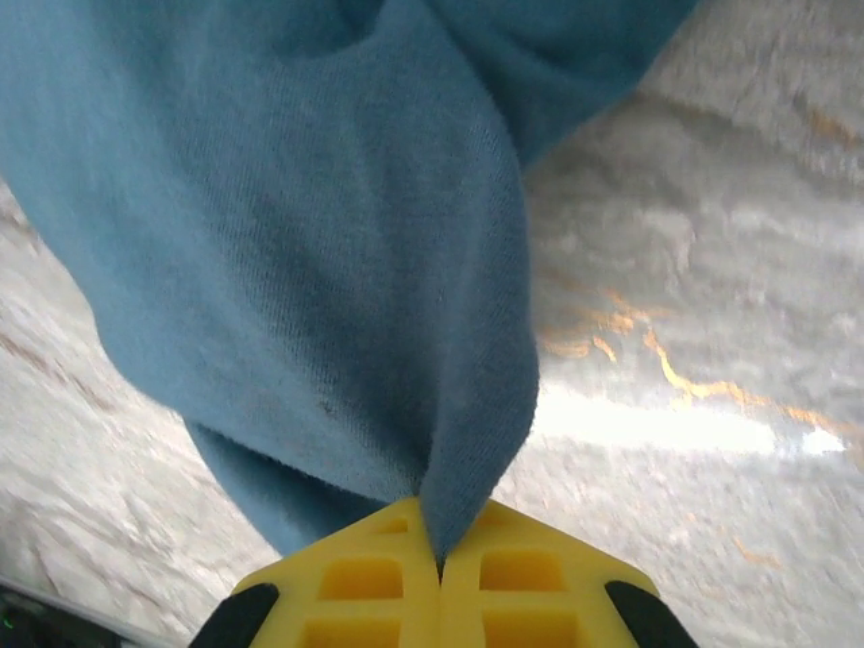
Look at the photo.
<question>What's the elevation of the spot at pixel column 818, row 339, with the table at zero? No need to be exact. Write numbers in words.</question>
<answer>Zero millimetres</answer>
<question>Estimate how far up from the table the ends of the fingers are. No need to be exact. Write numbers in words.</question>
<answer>Eighty-nine millimetres</answer>
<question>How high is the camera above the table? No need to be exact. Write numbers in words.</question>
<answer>One hundred fifty-nine millimetres</answer>
